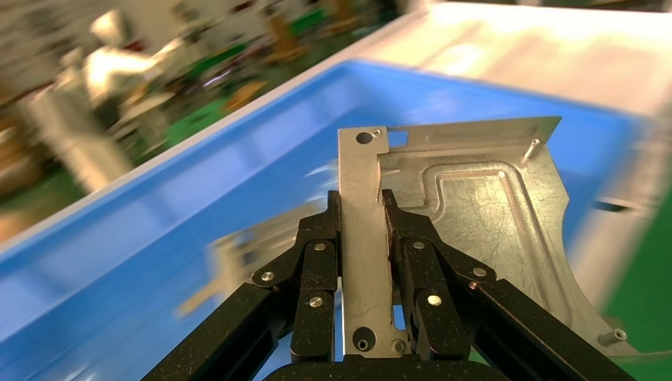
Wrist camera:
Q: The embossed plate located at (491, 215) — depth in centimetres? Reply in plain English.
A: The embossed plate located at (491, 215) is at a depth of 17.2 centimeters.
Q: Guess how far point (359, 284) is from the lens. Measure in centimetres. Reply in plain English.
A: The photo places point (359, 284) at a depth of 13.4 centimeters.
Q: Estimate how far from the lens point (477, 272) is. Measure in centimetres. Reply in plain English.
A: In camera coordinates, point (477, 272) has a depth of 10.5 centimeters.
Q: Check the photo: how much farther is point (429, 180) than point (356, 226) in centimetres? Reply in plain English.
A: Seen from the camera, point (429, 180) lies further off than point (356, 226) by about 3.5 centimeters.
